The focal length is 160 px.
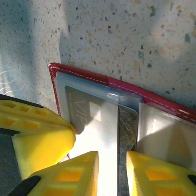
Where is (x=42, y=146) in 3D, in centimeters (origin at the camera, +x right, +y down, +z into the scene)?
(-3.2, 2.9, 9.6)

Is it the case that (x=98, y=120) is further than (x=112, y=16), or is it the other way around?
(x=98, y=120)

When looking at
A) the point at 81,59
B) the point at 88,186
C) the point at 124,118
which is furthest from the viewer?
the point at 81,59

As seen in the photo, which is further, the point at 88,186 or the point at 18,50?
the point at 18,50

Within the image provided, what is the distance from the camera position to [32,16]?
0.132 meters

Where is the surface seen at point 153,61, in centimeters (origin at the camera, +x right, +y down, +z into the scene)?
(2.4, -1.6, 6.8)

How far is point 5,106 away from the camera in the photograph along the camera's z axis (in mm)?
117

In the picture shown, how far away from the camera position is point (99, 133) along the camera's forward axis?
0.336 ft

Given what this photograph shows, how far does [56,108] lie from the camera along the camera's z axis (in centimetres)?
17.0

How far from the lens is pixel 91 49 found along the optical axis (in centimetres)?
9.4

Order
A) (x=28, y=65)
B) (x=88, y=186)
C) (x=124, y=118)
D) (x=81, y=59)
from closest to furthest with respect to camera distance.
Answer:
(x=88, y=186) → (x=124, y=118) → (x=81, y=59) → (x=28, y=65)

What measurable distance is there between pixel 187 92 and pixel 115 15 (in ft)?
0.155

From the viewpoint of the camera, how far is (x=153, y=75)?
0.231 feet

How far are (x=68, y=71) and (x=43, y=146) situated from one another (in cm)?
5.2

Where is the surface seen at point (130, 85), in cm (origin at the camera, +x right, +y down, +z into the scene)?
(1.7, -0.6, 8.1)

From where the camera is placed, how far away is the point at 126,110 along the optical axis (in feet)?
0.260

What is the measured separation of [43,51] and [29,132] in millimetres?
78

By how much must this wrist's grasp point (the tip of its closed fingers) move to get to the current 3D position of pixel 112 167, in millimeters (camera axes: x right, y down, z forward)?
(1, 12, 15)

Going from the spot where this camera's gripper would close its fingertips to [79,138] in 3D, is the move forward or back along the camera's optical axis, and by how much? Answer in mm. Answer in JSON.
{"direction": "forward", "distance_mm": 33}

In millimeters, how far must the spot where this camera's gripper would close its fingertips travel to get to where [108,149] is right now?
10

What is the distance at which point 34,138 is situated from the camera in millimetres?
90

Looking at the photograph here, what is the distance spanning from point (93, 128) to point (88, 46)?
0.169ft

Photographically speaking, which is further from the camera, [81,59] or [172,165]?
[81,59]

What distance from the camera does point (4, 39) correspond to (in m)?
0.210

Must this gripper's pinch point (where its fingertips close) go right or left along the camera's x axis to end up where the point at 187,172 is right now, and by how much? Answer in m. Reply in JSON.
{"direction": "right", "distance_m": 0.028}

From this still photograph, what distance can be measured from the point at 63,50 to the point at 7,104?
5.8 cm
